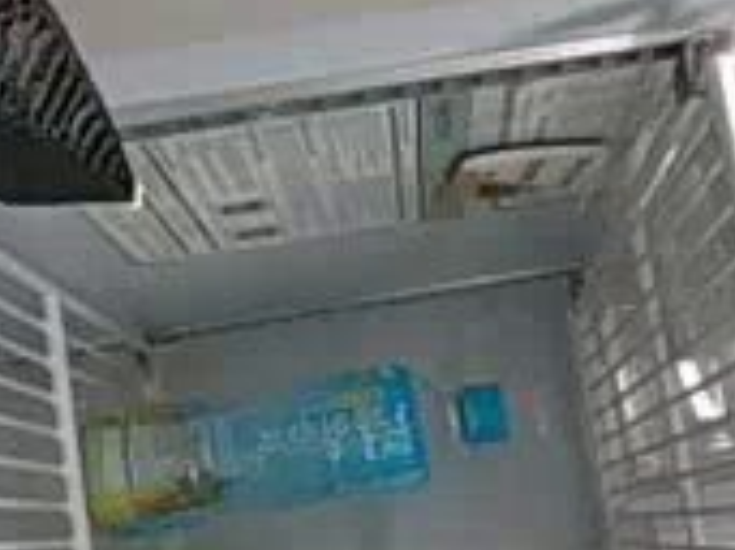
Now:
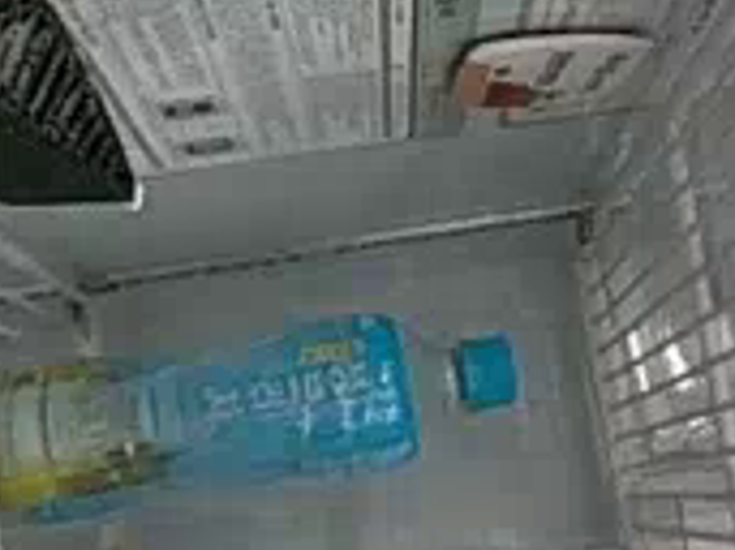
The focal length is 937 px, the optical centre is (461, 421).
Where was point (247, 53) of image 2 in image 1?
[289, 170]
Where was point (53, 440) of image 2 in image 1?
[134, 470]
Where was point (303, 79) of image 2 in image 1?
[332, 185]
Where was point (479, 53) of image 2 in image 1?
[470, 162]
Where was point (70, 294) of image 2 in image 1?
[136, 345]
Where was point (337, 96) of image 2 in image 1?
[359, 195]
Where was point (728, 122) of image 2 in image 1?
[670, 214]
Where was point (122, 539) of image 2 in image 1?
out of view
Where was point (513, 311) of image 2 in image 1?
[516, 354]
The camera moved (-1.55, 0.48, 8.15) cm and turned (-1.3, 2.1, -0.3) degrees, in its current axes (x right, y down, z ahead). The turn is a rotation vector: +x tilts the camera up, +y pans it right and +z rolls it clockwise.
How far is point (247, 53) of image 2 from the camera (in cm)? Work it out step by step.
In image 1: (289, 170)
Lens distortion: small
With the camera's turn undone = (289, 170) rotated by (1.3, -2.1, 0.3) degrees = (253, 144)
Shift in y = 144 - 53 = 91 px
Pixels from centre = 144 - 421 = -277 px
Depth = (focal length · move down - pixels from centre · move ahead) / shift = (937 · 0.48 - (-277) · 8.15) / 91 = (449.76 - (-2257.55)) / 91 = 2707.31 / 91 = 29.8 cm
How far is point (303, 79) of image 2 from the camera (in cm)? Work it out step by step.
In image 1: (332, 185)
Lens distortion: small
With the camera's turn undone = (332, 185) rotated by (1.3, -2.1, 0.3) degrees = (297, 160)
Shift in y = 160 - 79 = 81 px
Pixels from centre = 160 - 421 = -261 px
Depth = (focal length · move down - pixels from centre · move ahead) / shift = (937 · 0.48 - (-261) · 8.15) / 81 = (449.76 - (-2127.15)) / 81 = 2576.91 / 81 = 31.8 cm
